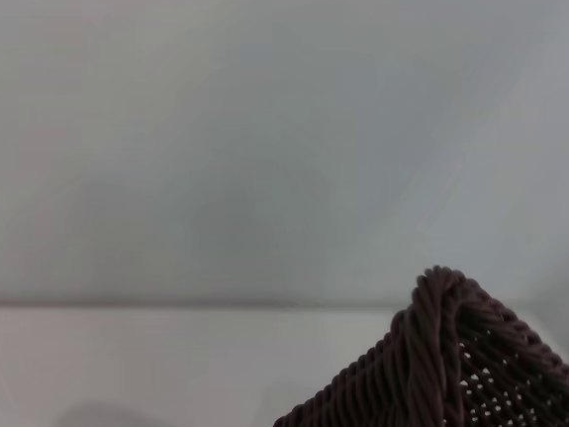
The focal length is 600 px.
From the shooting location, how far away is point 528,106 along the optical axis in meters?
0.433

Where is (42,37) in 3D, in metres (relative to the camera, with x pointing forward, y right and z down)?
(0.288, -0.116, -0.084)

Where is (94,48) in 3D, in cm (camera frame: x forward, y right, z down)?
(29.9, -9.4, -8.2)

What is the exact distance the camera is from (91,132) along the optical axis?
1.098 feet

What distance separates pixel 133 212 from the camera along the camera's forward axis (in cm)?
39.3

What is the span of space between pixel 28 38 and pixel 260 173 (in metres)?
0.167

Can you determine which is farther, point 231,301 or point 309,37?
point 231,301

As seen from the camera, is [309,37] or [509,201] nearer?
[309,37]

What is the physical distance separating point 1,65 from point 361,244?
299mm

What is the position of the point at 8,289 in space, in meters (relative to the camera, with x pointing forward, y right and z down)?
(0.405, -0.187, 0.052)

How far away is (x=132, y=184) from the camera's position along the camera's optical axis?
0.374m

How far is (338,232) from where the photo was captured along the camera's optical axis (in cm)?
47.3

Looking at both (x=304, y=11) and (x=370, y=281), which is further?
(x=370, y=281)

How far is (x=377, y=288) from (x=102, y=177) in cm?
28.0

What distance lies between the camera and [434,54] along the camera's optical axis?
14.70 inches

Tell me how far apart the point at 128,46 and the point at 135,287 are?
20.7 cm

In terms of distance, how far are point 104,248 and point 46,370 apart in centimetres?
8.6

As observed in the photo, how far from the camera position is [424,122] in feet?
1.354

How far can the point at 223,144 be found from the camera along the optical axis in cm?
37.2

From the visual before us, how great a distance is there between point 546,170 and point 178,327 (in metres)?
0.316

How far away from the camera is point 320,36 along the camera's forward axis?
0.337 meters
